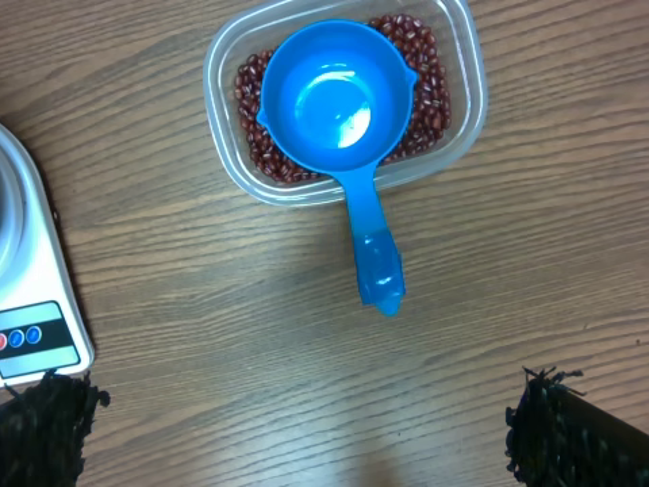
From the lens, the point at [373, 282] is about 24.5 cm away.
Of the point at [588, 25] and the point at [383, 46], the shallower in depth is the point at [383, 46].
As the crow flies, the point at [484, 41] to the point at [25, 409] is 34.6 cm.
